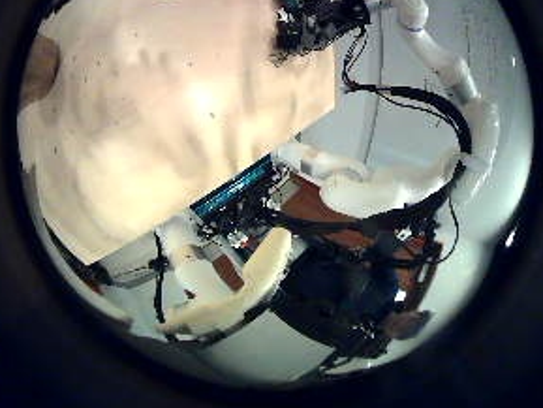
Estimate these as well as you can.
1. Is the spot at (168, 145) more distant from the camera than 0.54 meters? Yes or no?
No
